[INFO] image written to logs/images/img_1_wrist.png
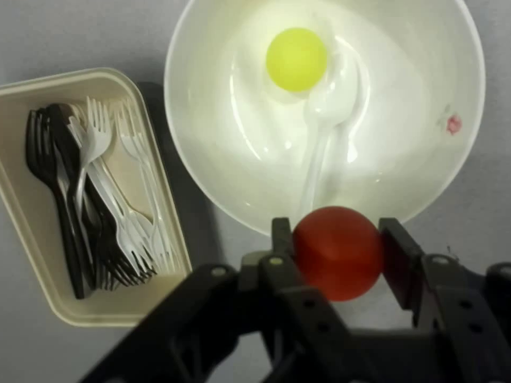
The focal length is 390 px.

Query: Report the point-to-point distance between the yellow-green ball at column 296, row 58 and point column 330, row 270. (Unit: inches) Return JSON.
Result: {"result_in": 6.0}
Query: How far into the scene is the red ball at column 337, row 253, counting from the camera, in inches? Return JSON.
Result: {"result_in": 5.9}
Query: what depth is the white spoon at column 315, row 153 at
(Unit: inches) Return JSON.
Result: {"result_in": 10.6}
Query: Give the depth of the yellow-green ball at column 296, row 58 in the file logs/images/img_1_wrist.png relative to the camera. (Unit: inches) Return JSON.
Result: {"result_in": 9.8}
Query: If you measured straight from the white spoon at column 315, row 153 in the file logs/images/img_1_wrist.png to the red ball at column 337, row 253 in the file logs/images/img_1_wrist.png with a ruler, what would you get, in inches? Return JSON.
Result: {"result_in": 5.1}
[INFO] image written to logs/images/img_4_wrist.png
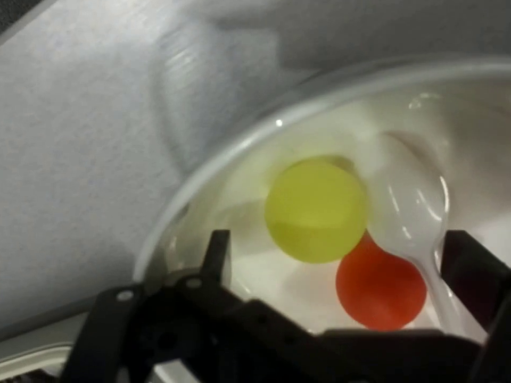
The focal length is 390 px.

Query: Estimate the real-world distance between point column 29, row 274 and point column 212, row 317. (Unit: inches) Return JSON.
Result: {"result_in": 6.8}
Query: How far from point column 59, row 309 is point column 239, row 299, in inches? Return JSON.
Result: {"result_in": 7.2}
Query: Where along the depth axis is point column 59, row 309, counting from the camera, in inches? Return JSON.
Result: {"result_in": 9.5}
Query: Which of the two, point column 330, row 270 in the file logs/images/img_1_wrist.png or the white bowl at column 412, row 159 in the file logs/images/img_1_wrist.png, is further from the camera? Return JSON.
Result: {"result": "white bowl at column 412, row 159 in the file logs/images/img_1_wrist.png"}
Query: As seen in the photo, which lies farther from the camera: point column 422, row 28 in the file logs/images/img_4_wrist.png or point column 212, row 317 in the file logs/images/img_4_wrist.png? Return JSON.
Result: {"result": "point column 422, row 28 in the file logs/images/img_4_wrist.png"}
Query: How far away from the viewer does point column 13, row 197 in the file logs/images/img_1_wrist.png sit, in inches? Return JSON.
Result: {"result_in": 12.9}
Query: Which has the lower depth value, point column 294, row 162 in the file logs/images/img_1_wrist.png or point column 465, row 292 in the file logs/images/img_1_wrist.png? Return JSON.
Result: {"result": "point column 465, row 292 in the file logs/images/img_1_wrist.png"}
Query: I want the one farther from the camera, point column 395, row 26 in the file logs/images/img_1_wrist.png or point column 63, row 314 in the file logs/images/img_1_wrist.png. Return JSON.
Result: {"result": "point column 63, row 314 in the file logs/images/img_1_wrist.png"}
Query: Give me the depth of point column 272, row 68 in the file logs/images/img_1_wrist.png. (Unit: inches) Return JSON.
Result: {"result_in": 9.9}
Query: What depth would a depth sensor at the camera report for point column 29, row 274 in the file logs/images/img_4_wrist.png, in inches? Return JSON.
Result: {"result_in": 8.8}
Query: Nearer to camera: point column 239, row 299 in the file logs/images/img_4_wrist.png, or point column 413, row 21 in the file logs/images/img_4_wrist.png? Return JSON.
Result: {"result": "point column 239, row 299 in the file logs/images/img_4_wrist.png"}
